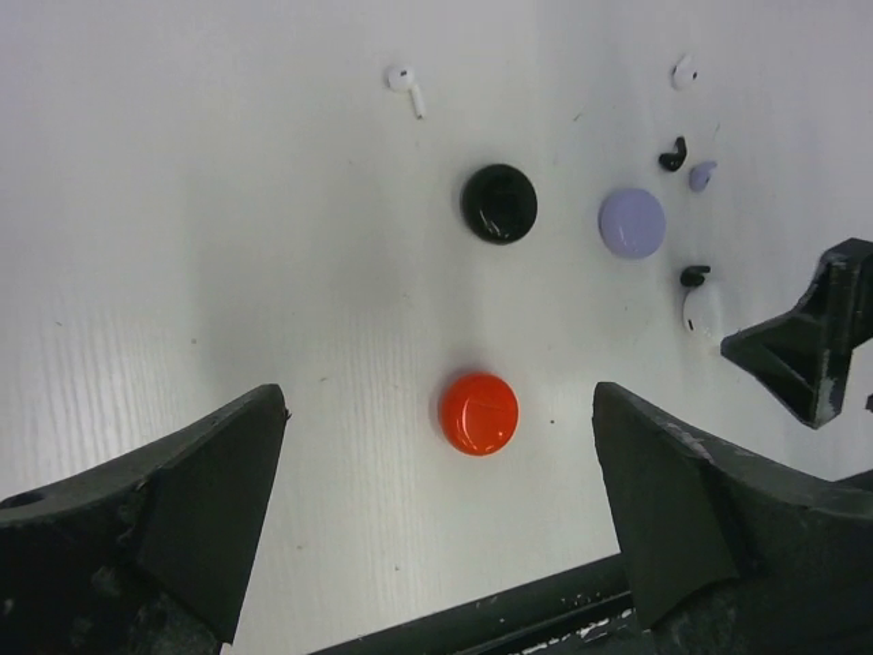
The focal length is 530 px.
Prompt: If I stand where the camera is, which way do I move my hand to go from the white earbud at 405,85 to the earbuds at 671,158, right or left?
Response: right

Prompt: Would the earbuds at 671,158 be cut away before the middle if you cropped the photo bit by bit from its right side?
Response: yes

